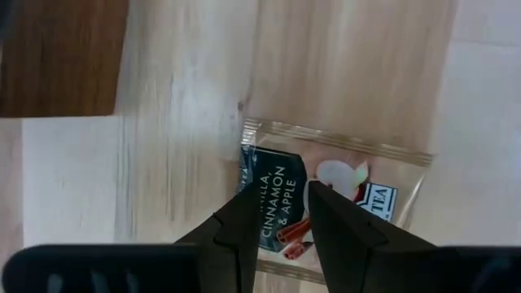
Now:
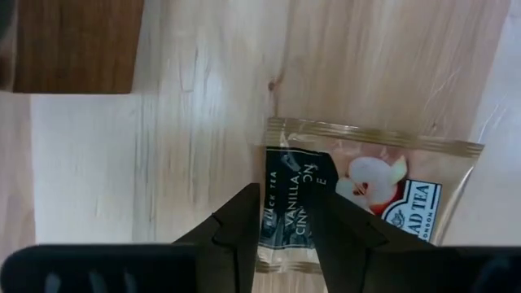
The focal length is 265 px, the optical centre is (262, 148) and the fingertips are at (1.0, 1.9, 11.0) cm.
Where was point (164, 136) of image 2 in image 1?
[144, 153]
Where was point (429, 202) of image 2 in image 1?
[386, 204]
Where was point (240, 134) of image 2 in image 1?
[213, 150]
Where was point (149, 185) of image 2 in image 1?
[130, 198]
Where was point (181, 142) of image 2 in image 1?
[159, 158]
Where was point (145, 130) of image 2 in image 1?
[126, 147]
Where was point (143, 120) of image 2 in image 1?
[124, 138]
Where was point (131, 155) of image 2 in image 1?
[113, 170]
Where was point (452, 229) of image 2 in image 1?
[412, 229]
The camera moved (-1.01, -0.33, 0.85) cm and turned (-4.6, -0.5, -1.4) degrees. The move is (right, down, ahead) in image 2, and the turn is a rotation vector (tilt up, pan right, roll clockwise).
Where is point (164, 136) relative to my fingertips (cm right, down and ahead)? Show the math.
Match in image 1: (144, 153)
Lens distortion: small, but the point shifts too little to triangulate reliably
Depth by eye: about 9.1 cm
Right of the camera = (x - centre x) * depth / focal length = (164 - 262) * 9.1 / 265 = -3.4 cm
Down from the camera = (y - centre y) * depth / focal length = (136 - 148) * 9.1 / 265 = -0.4 cm
From the fingertips = (right, down, depth) - fingertips = (-3.4, -0.4, 9.1) - (1.0, 1.9, 11.0) = (-4.4, -2.3, -1.9) cm
Between the fingers? no
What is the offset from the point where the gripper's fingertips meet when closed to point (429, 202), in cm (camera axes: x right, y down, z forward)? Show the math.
Match in image 1: (386, 204)
Lens distortion: small
Corrected for the turn = (386, 204) rotated by (4.6, 0.5, 1.4) degrees = (386, 185)
Parallax in x = 386 - 429 = -43 px
Pixels from centre = 386 - 262 = 124 px
Depth = (focal length * move right - pixels from centre * move ahead) / parallax = (265 * (-1.01) - 124 * 0.85) / (-43) = (-267.65 - 105.4) / (-43) = -373.05 / (-43) = 8.7 cm
Right of the camera = (x - centre x) * depth / focal length = (429 - 262) * 8.7 / 265 = 5.5 cm
Down from the camera = (y - centre y) * depth / focal length = (202 - 148) * 8.7 / 265 = 1.8 cm
From the fingertips = (right, down, depth) - fingertips = (5.5, 1.8, 8.7) - (1.0, 1.9, 11.0) = (4.5, -0.1, -2.3) cm
Between the fingers? maybe
